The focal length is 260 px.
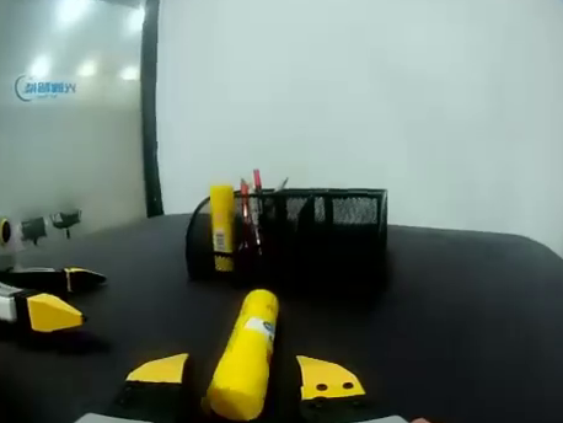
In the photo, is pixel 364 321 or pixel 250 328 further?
pixel 364 321

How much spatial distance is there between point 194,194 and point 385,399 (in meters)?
0.86

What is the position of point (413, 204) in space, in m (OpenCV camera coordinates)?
(0.309, -0.022, 0.551)

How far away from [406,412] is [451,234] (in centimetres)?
48.4

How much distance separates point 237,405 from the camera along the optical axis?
0.10m

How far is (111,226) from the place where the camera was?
80.8 centimetres

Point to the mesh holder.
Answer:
(317, 230)

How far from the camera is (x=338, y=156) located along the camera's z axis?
2.044ft

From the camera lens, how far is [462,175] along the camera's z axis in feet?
1.57

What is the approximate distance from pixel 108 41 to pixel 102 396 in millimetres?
1162

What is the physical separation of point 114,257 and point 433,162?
0.69m

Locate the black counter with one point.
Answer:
[496, 314]

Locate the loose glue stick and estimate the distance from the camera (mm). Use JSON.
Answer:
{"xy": [246, 353], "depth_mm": 124}

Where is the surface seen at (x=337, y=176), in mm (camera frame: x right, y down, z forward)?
(140, -88, 634)

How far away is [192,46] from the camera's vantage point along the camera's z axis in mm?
784

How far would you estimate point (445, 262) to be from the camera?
31.2cm

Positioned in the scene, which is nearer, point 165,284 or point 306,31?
point 165,284

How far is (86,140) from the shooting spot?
70.7 cm

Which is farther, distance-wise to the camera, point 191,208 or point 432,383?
point 191,208

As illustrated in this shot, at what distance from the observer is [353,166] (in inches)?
24.01
